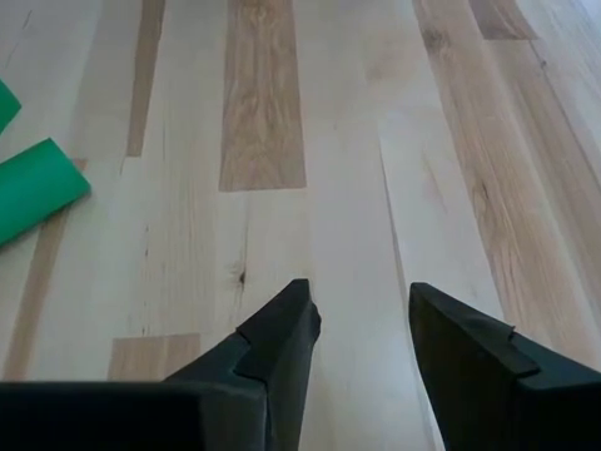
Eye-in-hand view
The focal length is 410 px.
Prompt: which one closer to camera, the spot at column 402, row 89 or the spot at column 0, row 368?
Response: spot at column 0, row 368

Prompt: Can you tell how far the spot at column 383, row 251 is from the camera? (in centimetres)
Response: 20.0

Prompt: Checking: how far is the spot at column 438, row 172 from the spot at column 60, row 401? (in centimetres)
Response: 21.4

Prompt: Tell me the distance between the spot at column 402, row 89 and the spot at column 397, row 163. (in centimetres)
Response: 5.8

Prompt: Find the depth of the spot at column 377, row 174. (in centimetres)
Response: 22.2

